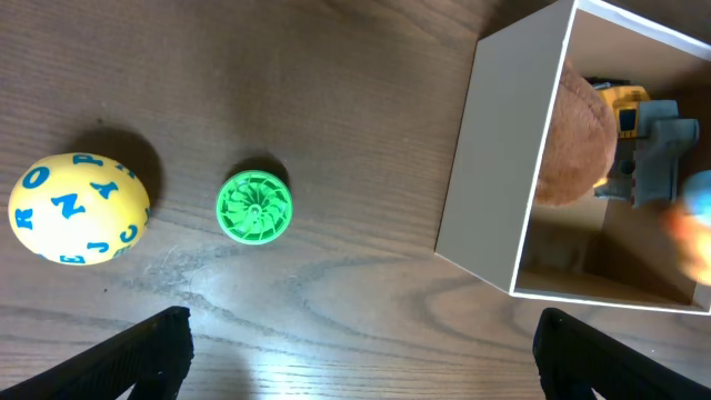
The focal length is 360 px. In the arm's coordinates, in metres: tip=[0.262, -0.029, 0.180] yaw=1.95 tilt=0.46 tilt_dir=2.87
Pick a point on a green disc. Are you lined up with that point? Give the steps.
Green disc: at (252, 209)
Spot straight below the gripper: (287, 226)
Gap right in the image ≈ -0.024 m
Gap up in the image ≈ 0.013 m
Image right, in the arm's axes = (cos(yaw), sin(yaw)) = (cos(1.95), sin(1.95)) = (-0.370, 0.929)
Image up, in the arm's axes = (-sin(yaw), cos(yaw)) = (-0.929, -0.370)
Move = gap right · image right + gap up · image up = -0.024 · (-0.370, 0.929) + 0.013 · (-0.929, -0.370) = (-0.003, -0.027) m
Goal = tip + move = (0.262, -0.029) + (-0.003, -0.027) = (0.259, -0.056) m
Distance to move = √((-0.003)² + (-0.027)²) = 0.027 m
Lined up (within 0.02 m)? 0.027 ≥ 0.02, so no
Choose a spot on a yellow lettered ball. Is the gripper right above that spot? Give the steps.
Yellow lettered ball: at (78, 209)
Spot straight below the gripper: (287, 226)
Gap right in the image ≈ -0.112 m
Gap up in the image ≈ 0.019 m
Image right, in the arm's axes = (cos(yaw), sin(yaw)) = (cos(1.95), sin(1.95)) = (-0.370, 0.929)
Image up, in the arm's axes = (-sin(yaw), cos(yaw)) = (-0.929, -0.370)
Move = gap right · image right + gap up · image up = -0.112 · (-0.370, 0.929) + 0.019 · (-0.929, -0.370) = (0.024, -0.111) m
Goal = tip + move = (0.262, -0.029) + (0.024, -0.111) = (0.286, -0.140) m
Distance to move = √(0.024² + (-0.111)²) = 0.114 m
Lined up (within 0.02 m)? 0.114 ≥ 0.02, so no
